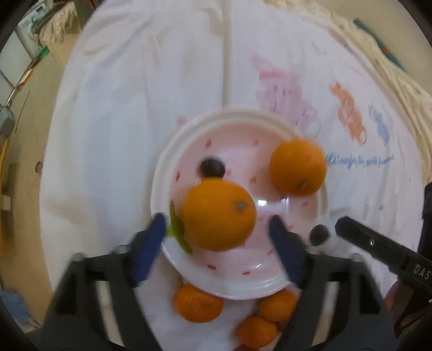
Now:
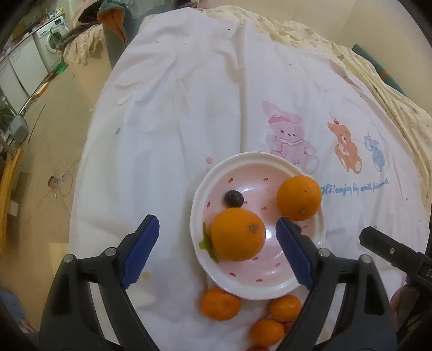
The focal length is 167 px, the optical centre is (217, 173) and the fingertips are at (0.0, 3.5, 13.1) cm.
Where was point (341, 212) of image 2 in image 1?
[346, 187]
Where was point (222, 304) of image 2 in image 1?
[198, 306]
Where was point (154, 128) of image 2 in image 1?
[118, 87]
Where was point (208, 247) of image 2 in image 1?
[177, 234]
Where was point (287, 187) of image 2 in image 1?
[283, 153]
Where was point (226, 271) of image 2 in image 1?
[203, 263]
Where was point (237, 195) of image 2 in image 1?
[217, 165]
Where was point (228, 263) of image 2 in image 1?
[206, 253]
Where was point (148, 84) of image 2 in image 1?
[116, 43]
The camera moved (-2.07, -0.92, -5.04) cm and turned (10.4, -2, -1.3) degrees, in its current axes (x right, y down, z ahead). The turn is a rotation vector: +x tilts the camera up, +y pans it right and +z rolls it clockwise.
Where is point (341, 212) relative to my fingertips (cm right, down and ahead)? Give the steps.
In image 1: (346, 187)
Lens distortion: too large to triangulate
Depth: about 23.0 cm
Right of the camera: about 22.2 cm
Down from the camera: about 6.9 cm
Offset = (right, down, depth) - fingertips = (22.2, 6.9, 23.0) - (0.0, 3.5, 13.1) = (22.2, 3.4, 9.9) cm
Between the fingers? no
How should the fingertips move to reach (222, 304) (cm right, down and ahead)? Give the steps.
In image 1: (198, 306)
Lens distortion: significant, but it mostly cancels in the depth
With the camera's turn undone = (198, 306) rotated by (-10.4, 2, 1.3) degrees = (197, 363)
Parallax in y = 363 - 304 = 59 px
Pixels from centre = 363 - 173 = 190 px
Depth = (focal length * move down - pixels from centre * move ahead) / parallax = (167 * (-0.92) - 190 * (-5.04)) / 59 = (-153.64 - (-957.6)) / 59 = 803.96 / 59 = 13.6 cm
Right of the camera: about 0.5 cm
Down from the camera: about 13.9 cm
Offset = (right, down, depth) - fingertips = (0.5, 13.9, 13.6) - (0.0, 3.5, 13.1) = (0.5, 10.4, 0.5) cm
Between the fingers? no
